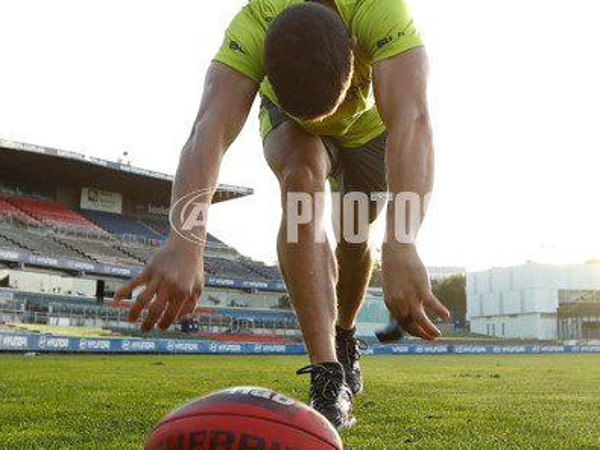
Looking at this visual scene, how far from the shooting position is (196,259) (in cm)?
207

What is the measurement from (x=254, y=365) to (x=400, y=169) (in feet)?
35.7

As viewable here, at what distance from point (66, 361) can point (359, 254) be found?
11794mm

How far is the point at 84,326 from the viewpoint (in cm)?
2657

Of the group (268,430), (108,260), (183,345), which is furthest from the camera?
(108,260)

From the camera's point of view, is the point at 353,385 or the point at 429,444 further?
the point at 353,385

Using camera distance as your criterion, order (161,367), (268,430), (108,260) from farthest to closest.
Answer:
(108,260)
(161,367)
(268,430)

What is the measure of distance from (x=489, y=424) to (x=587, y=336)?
49016 millimetres

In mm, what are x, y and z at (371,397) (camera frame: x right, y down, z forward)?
(513, 1237, 4821)

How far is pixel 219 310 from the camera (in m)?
33.8

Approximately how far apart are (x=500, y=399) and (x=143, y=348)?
19889mm

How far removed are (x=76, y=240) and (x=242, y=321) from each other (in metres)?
8.76

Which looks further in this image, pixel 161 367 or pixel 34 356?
pixel 34 356

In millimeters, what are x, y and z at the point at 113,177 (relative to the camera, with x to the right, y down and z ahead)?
(-9378, -2412, 33830)

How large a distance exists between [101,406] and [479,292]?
6349cm

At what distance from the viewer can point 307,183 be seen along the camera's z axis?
331 centimetres

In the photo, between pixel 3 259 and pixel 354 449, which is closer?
pixel 354 449

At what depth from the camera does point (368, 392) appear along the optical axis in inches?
209

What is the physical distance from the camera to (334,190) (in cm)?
430

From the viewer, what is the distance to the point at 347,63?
7.55ft

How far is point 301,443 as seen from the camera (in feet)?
6.75

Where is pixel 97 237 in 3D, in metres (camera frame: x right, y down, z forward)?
(-10.06, 0.63, 33.62)

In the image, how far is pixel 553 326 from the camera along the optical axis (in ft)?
185
